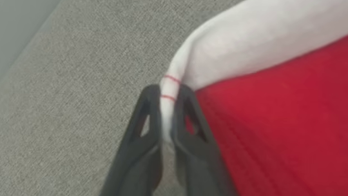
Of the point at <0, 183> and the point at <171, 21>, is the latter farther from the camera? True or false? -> False
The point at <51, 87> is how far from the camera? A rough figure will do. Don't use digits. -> Twenty-two centimetres
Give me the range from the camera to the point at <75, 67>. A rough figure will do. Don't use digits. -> Twenty-one centimetres
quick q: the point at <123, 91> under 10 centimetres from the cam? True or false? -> False
